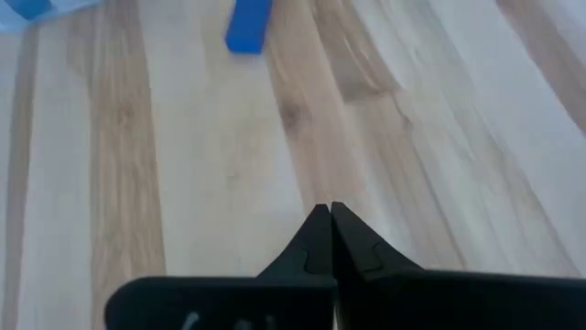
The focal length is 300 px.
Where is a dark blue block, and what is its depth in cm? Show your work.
Position in the image: (244, 35)
Opposite edges: (230, 21), (265, 29)
Apparent size = √((265 - 230)² + (29 - 21)²) = 36 px
Physical size ≈ 2.6 cm
Depth = focal length × physical size / apparent size = 300 × 2.6 / 36 = 21.7 cm
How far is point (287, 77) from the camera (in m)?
0.21
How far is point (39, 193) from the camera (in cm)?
19.2
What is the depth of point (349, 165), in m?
0.18
